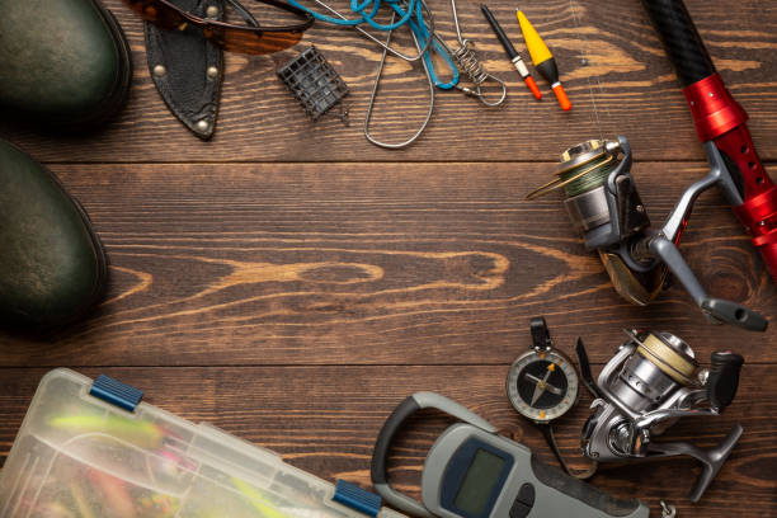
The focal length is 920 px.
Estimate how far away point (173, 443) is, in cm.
55.8
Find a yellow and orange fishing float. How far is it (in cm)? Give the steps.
Pixel: (542, 60)
Edges: (518, 10), (569, 109)
Apparent span = sqrt((569 - 518)^2 + (109 - 10)^2) = 111 px
Real span ≈ 7.0 cm
Depth = focal length * real span / apparent span = 920 * 7.0 / 111 = 58.0 cm
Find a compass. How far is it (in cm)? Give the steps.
Pixel: (545, 387)
Edges: (530, 323), (569, 474)
Apparent span = sqrt((569 - 530)^2 + (474 - 323)^2) = 156 px
Real span ≈ 9.6 cm
Depth = focal length * real span / apparent span = 920 * 9.6 / 156 = 56.6 cm
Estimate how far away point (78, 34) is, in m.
0.55
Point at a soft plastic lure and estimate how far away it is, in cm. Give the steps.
Pixel: (112, 428)
Edges: (51, 419), (164, 436)
Apparent span = sqrt((164 - 51)^2 + (436 - 419)^2) = 114 px
Real span ≈ 6.9 cm
Depth = focal length * real span / apparent span = 920 * 6.9 / 114 = 55.7 cm
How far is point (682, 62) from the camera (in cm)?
56.4
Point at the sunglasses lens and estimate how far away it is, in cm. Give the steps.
Pixel: (252, 39)
Edges: (206, 36), (297, 42)
Apparent span = sqrt((297 - 206)^2 + (42 - 36)^2) = 91 px
Real span ≈ 5.7 cm
Depth = focal length * real span / apparent span = 920 * 5.7 / 91 = 57.6 cm
